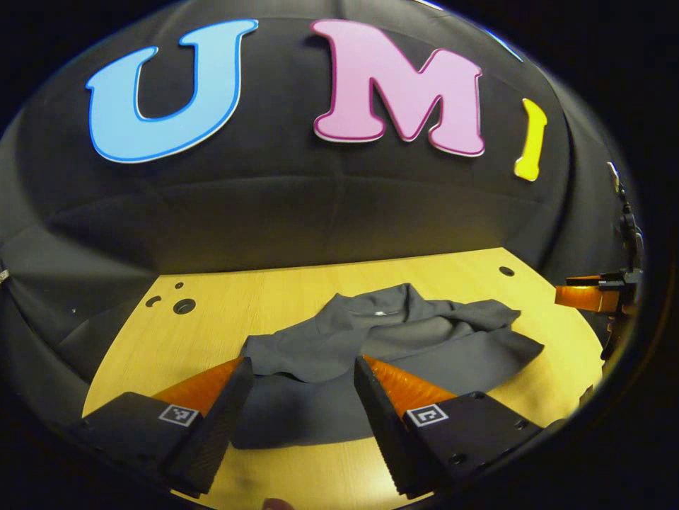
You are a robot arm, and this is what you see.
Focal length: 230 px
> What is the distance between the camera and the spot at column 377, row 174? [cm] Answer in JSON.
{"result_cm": 38.7}
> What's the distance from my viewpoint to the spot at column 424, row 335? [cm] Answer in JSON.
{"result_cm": 32.8}
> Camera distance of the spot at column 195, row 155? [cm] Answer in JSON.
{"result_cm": 28.0}
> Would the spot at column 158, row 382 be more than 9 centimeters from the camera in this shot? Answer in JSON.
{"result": true}
